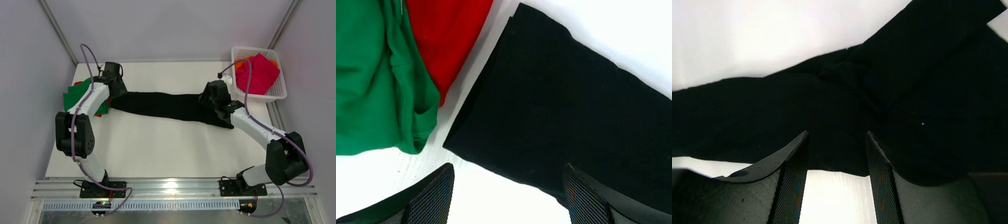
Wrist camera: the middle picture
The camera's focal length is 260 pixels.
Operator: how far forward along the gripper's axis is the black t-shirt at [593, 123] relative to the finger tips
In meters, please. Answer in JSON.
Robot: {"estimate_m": 0.079}
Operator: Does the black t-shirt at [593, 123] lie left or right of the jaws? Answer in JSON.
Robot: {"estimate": "right"}
